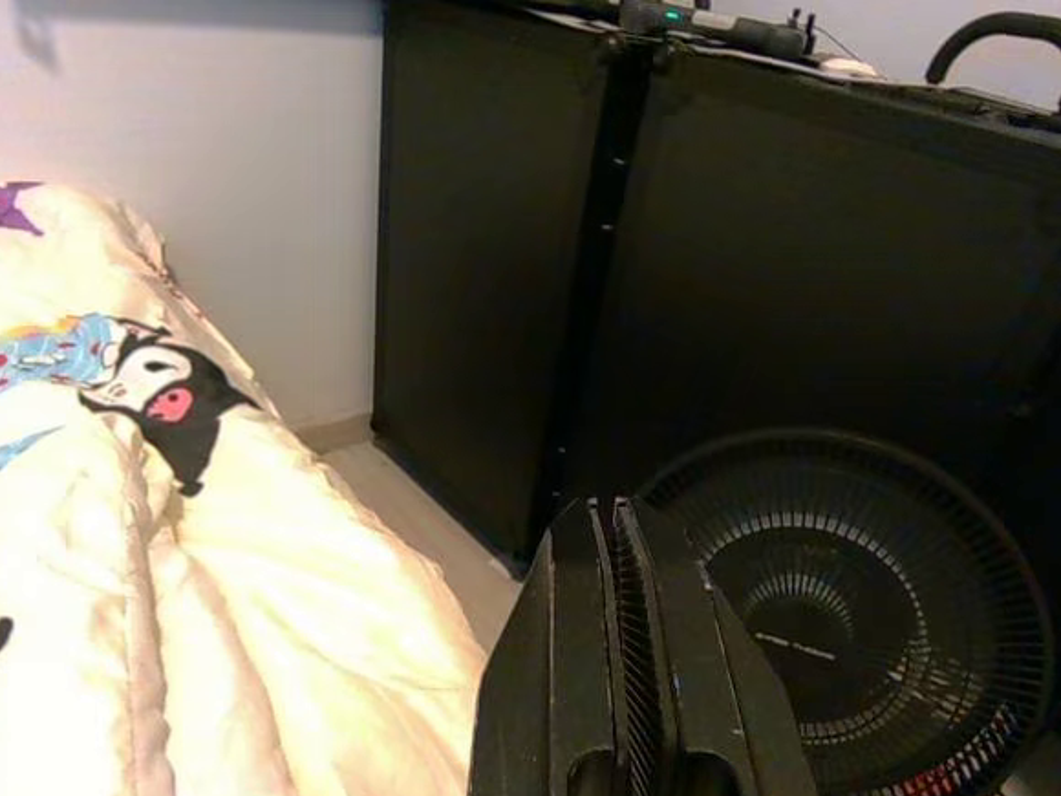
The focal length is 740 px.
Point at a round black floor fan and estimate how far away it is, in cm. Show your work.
Pixel: (889, 599)
Opposite edges: (780, 433), (986, 795)
Apparent span = √((986 - 780)² + (795 - 433)²) = 417 px
Actual span ≈ 31.4 cm
Distance from the camera = focal length × actual span / apparent span = 740 × 31.4 / 417 = 55.7 cm
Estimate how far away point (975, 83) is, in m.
0.915
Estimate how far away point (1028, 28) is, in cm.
82.7
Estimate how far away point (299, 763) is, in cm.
40.2
